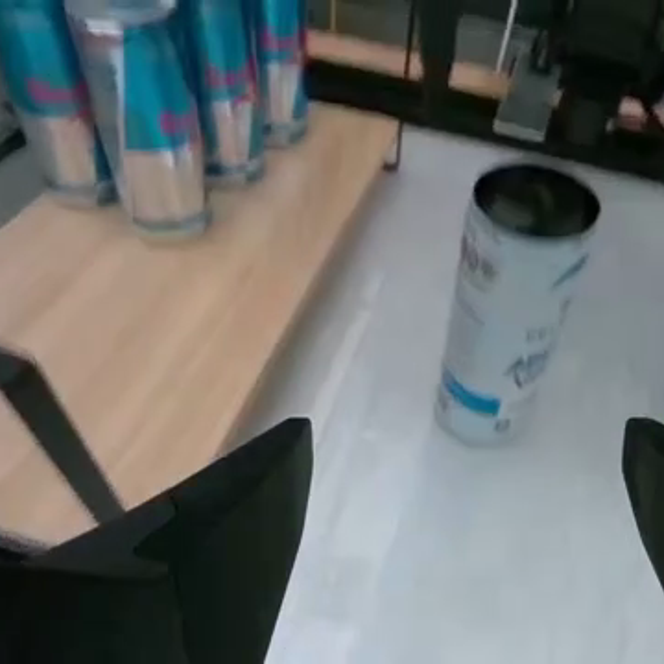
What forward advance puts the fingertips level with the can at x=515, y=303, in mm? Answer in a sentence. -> Depth-wise, along the approach, the can at x=515, y=303 lies in front of the fingers by 151 millimetres.
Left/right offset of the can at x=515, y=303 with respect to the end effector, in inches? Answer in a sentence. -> The lateral shift required before the jaws line up with the can at x=515, y=303 is 1.4 inches to the right.
